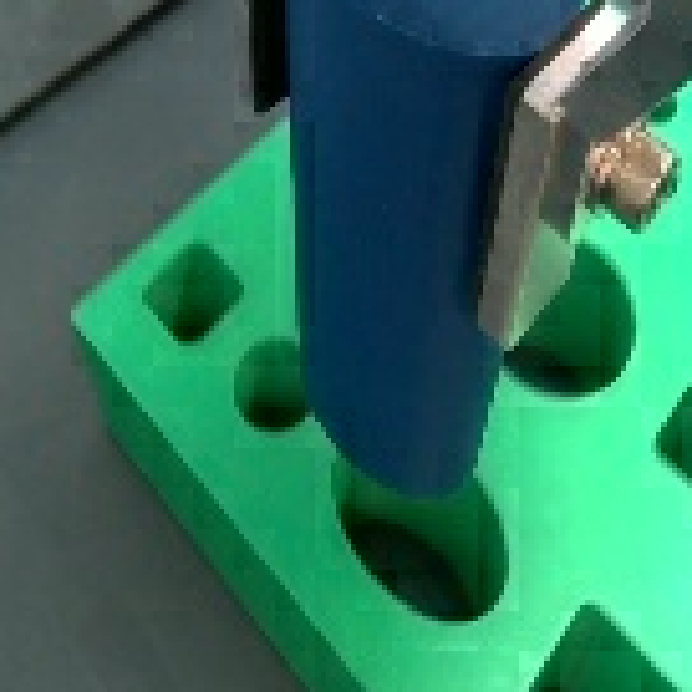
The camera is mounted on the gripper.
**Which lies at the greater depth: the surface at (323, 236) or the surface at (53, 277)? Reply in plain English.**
Of the surface at (323, 236) and the surface at (53, 277), the one sitting further away is the surface at (53, 277).

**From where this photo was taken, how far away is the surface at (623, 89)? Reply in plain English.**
From the lens, the surface at (623, 89) is about 0.109 meters away.

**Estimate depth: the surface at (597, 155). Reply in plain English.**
The range from the camera to the surface at (597, 155) is 0.116 meters.

